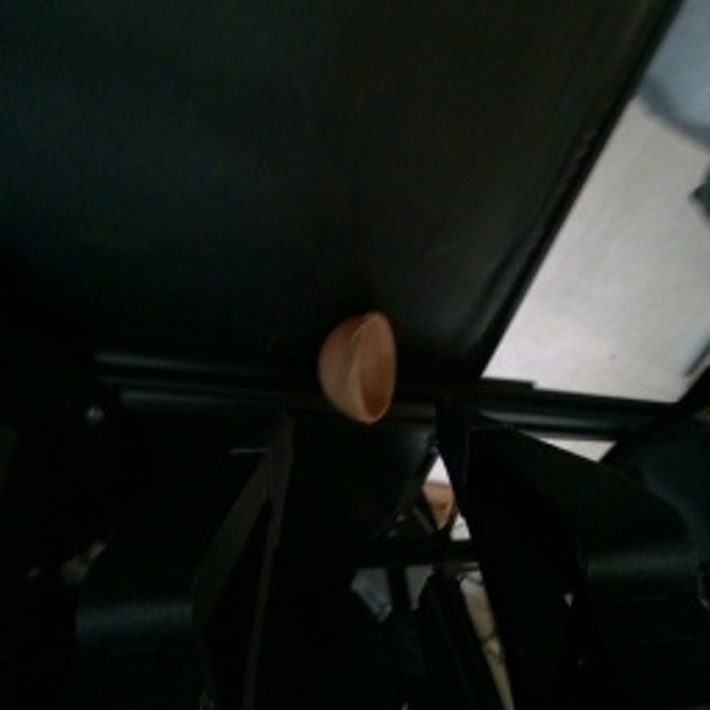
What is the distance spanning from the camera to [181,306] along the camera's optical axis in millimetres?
209

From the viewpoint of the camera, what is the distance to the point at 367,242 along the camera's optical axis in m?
0.206

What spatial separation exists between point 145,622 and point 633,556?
0.262 feet

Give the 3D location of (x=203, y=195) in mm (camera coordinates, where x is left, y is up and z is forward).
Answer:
(63, 51, 180)

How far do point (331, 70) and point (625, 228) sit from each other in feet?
0.549

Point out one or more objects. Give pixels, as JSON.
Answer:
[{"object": "eggshell", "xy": [356, 364]}]

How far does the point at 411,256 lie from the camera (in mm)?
214

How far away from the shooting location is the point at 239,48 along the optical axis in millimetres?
153

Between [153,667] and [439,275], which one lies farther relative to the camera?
[439,275]

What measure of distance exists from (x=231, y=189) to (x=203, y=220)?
0.017 meters

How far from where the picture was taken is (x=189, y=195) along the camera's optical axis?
0.179m

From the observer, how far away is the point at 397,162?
186 mm

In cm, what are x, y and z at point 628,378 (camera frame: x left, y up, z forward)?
(-18.9, -1.1, 30.0)

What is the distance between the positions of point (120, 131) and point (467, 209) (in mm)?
147

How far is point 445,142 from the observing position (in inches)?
7.24

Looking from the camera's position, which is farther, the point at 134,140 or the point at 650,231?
the point at 650,231

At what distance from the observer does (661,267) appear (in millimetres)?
247

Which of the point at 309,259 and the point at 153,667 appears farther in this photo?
the point at 309,259
